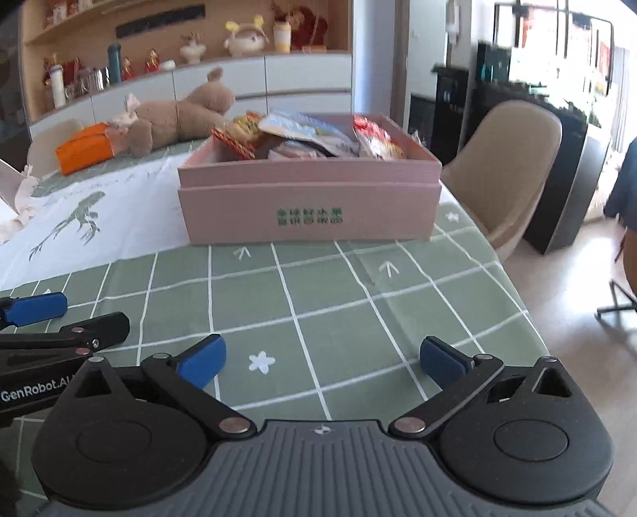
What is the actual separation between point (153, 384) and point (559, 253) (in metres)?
2.194

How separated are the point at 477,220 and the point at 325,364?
971 mm

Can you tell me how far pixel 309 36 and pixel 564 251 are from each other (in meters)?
2.089

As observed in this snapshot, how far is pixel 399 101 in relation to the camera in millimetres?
2659

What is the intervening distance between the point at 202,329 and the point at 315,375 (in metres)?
0.073

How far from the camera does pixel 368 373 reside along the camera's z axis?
0.470 ft

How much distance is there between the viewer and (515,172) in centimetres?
71.1

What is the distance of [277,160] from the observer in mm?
189

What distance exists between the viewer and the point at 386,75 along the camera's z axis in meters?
2.527

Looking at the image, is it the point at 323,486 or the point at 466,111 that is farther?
the point at 466,111

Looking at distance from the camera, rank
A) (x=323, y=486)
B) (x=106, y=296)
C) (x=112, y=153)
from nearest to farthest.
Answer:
(x=323, y=486) → (x=106, y=296) → (x=112, y=153)

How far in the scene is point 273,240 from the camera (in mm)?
227

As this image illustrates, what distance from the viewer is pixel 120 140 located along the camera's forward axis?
18.68 inches

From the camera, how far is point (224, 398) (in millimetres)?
130

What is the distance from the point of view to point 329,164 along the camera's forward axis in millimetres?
191

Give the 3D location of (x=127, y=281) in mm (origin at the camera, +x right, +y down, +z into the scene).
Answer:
(-149, 10, 193)

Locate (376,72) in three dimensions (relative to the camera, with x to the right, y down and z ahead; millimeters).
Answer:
(553, -1990, 2498)

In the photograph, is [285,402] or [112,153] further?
[112,153]

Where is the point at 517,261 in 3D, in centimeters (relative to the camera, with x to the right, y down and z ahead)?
(113.0, -4.2, 144.6)

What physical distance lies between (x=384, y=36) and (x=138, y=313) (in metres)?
3.217

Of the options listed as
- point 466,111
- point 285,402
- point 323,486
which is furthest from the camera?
point 466,111

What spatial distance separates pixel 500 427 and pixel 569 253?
224.9cm

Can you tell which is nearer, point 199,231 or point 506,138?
point 199,231
